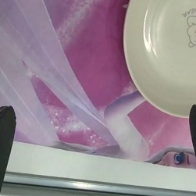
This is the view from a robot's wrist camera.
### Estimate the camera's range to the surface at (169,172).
15.8 inches

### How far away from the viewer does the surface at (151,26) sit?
12.1 inches

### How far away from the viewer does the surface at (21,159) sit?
13.0 inches

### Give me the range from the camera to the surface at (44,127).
12.6 inches

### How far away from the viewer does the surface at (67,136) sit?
13.1 inches

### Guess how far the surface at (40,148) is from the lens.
13.0 inches

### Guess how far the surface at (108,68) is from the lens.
12.5 inches

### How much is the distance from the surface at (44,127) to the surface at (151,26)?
6.0 inches

